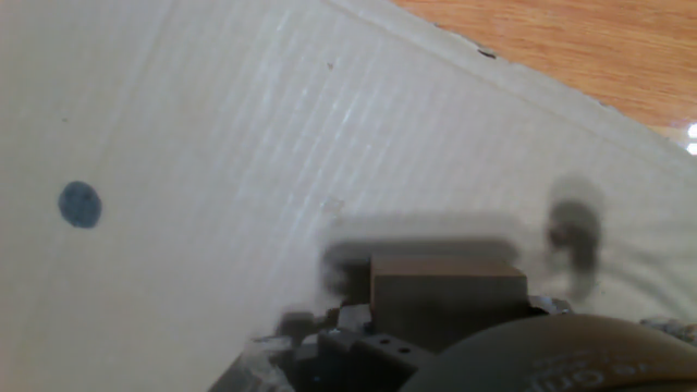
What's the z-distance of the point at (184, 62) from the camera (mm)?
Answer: roughly 241 mm
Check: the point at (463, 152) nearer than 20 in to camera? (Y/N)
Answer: Y
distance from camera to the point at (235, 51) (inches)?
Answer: roughly 9.5 in
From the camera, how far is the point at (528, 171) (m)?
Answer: roughly 0.248 m
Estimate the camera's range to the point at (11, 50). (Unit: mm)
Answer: roughly 238 mm
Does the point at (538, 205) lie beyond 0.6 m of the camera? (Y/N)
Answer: N
